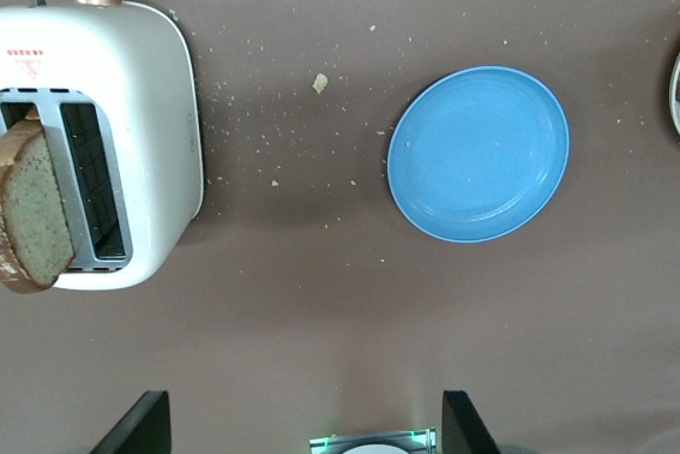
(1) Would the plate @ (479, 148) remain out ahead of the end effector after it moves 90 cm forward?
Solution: no
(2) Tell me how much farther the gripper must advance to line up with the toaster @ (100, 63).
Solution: The toaster @ (100, 63): 16.8 cm.
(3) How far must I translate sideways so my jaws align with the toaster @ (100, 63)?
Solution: 15.4 cm to the left, approximately.
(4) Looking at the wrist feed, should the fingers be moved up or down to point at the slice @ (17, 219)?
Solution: Up, in the image.
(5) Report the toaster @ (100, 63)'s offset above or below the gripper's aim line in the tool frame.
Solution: About 15.9 cm up.
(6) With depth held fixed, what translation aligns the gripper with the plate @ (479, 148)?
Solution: Correction is 16.7 cm to the right and 11.6 cm up.
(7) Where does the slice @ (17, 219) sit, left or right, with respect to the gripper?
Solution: From what I can see, left.
